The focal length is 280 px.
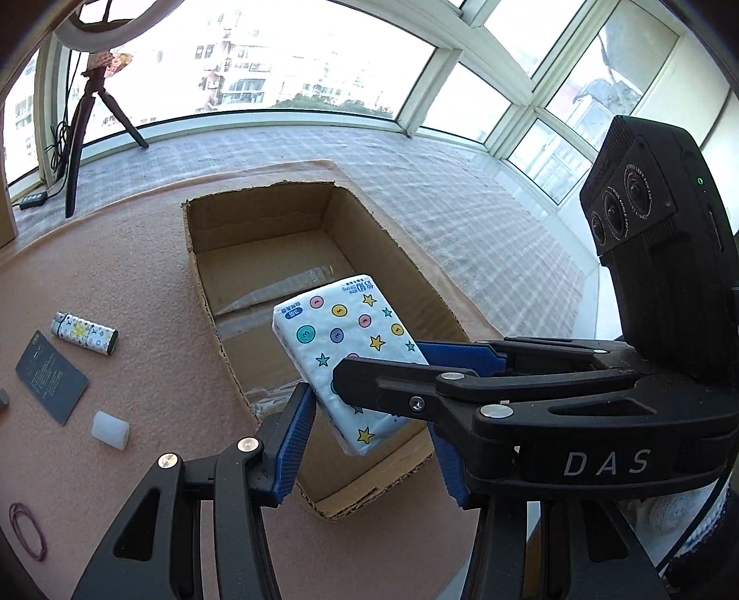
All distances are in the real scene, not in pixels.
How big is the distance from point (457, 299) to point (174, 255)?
0.33 m

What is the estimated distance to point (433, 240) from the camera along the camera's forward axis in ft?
1.37

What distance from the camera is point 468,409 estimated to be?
6.5 centimetres

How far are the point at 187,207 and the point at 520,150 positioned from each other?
1.50 m

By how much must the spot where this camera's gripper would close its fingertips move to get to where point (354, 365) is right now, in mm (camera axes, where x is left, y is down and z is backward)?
(5, -17, 30)

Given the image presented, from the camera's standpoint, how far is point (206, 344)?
0.20m

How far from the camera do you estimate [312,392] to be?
0.11 metres

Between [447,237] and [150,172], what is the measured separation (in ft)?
1.57

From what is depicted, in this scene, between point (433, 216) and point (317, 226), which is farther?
point (433, 216)

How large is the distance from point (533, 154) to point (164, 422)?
1596 millimetres

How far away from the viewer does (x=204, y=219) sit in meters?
0.21

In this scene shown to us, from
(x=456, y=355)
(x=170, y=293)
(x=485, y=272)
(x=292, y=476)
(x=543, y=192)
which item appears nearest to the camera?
(x=292, y=476)

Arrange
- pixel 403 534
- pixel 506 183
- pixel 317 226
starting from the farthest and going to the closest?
pixel 506 183, pixel 317 226, pixel 403 534

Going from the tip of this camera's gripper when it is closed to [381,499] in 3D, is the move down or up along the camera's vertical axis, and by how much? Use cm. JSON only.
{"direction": "down", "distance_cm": 10.8}

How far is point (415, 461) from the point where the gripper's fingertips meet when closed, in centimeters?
6.8

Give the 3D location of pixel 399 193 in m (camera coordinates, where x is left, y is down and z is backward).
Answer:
(-0.050, -0.215, -0.470)

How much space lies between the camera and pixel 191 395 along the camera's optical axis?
6.89 inches

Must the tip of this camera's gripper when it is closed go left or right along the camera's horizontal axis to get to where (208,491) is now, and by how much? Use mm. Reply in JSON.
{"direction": "left", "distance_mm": 47}

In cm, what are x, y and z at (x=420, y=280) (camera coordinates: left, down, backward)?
(-4.3, -3.0, -24.7)

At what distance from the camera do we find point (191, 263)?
164 millimetres

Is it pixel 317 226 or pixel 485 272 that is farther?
pixel 485 272

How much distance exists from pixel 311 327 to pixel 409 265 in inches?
6.10

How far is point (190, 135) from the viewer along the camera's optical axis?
0.36 metres

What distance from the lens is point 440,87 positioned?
60.9 centimetres

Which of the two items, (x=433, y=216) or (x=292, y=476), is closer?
(x=292, y=476)

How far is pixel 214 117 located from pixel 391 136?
0.48 metres

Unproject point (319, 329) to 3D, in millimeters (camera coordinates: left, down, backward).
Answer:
(22, 6, -119)
